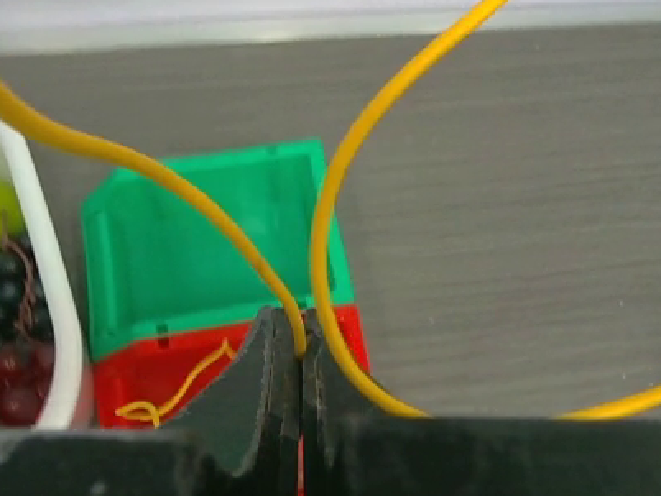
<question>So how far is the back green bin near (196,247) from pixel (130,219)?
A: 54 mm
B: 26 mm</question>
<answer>A: 54 mm</answer>
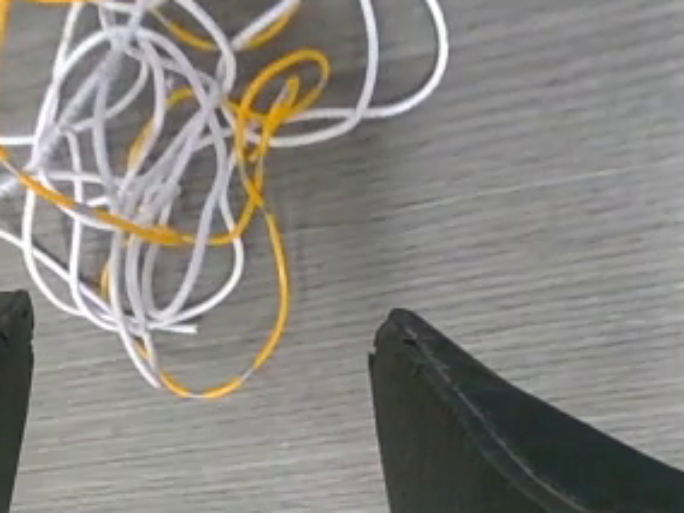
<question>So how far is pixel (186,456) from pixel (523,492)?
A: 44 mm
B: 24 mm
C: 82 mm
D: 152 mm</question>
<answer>D: 152 mm</answer>
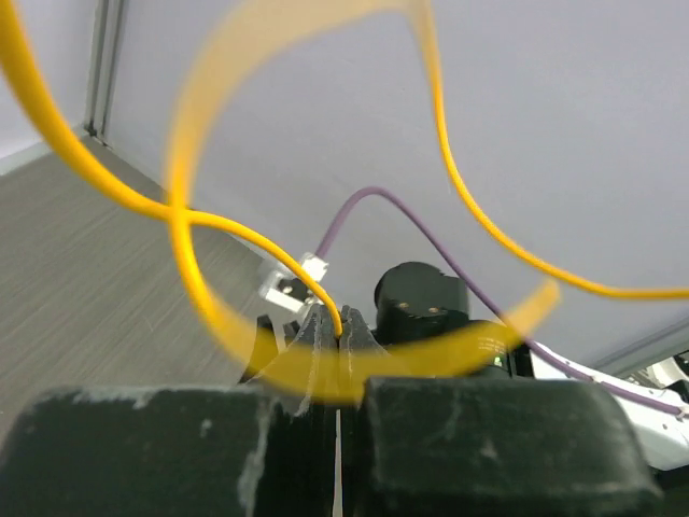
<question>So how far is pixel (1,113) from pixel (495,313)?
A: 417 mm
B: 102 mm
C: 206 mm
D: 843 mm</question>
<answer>D: 843 mm</answer>
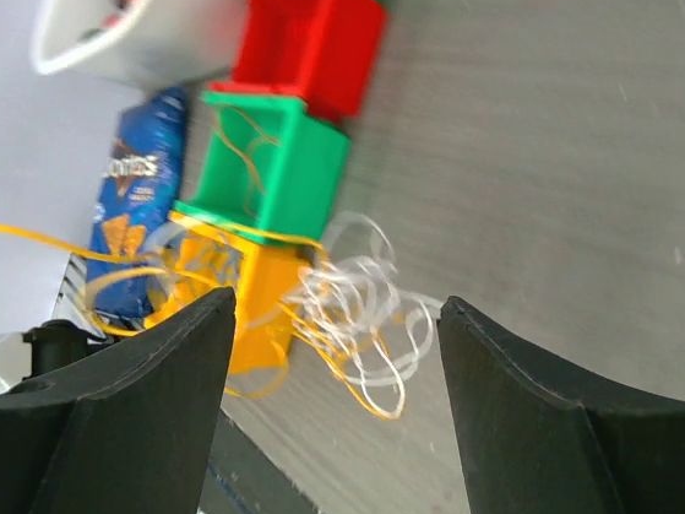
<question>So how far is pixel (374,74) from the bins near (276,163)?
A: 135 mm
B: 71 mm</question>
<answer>A: 135 mm</answer>
